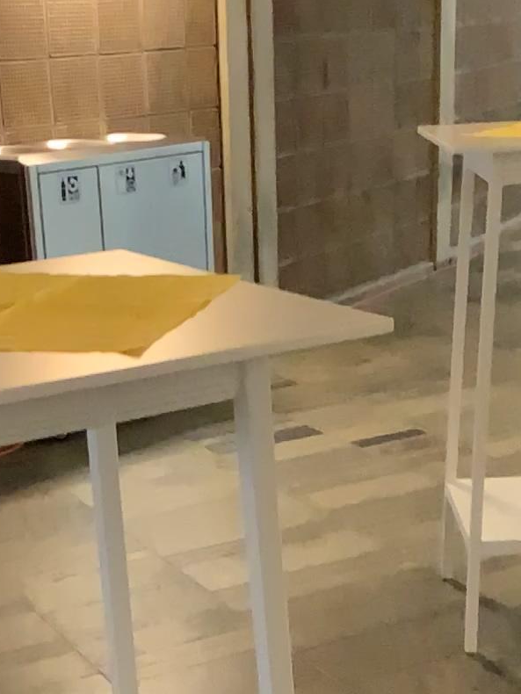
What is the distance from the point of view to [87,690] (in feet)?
10.4

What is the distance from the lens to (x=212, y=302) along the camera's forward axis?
5.10 ft

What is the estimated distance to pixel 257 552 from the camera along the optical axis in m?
1.55

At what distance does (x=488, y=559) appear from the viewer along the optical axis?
11.4 ft

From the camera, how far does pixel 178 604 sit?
370 centimetres

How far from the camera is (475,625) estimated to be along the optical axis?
11.2ft

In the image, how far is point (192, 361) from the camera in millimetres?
1362
